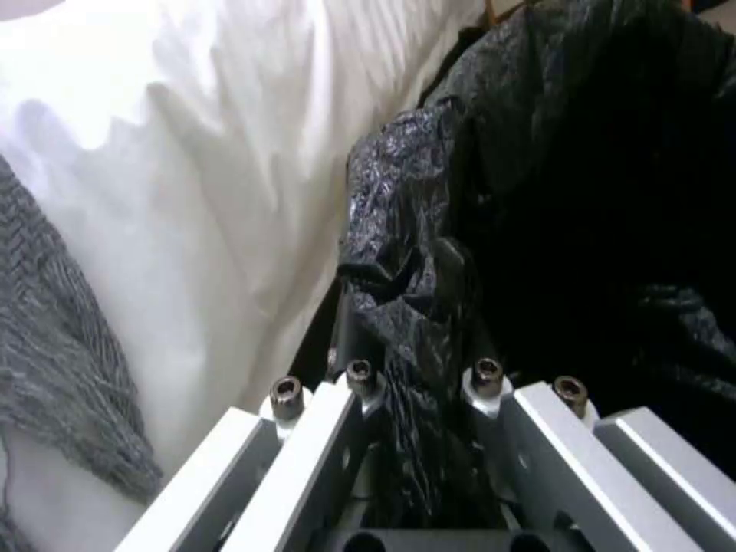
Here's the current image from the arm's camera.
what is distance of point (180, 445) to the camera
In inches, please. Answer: approximately 8.7 in
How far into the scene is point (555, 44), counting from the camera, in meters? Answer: approximately 0.128 m
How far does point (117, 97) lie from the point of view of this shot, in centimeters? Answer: approximately 24.5 cm
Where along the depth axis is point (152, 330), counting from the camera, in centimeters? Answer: approximately 22.4 cm
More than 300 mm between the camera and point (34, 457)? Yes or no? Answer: no
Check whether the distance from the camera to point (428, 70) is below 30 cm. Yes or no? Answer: no
